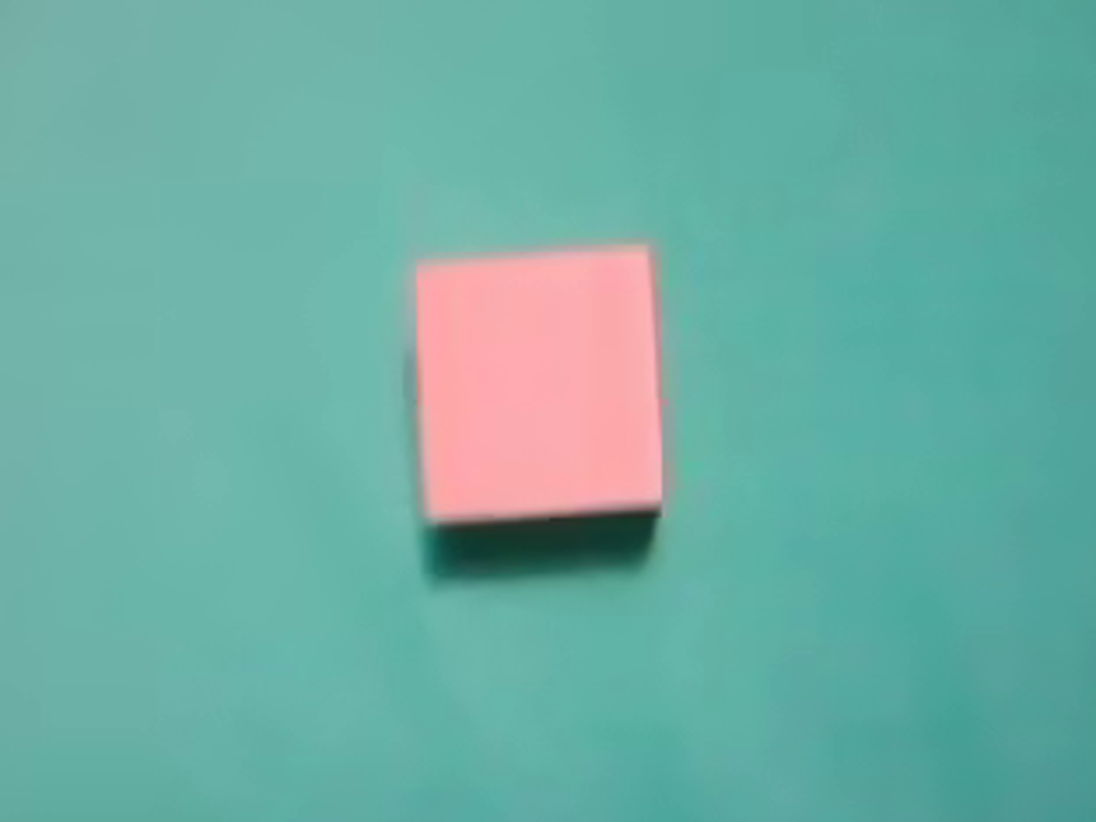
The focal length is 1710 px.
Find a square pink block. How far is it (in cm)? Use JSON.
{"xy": [540, 344], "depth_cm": 21.3}
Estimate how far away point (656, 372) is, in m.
0.212
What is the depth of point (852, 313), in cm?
23.8
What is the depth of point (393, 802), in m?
0.238
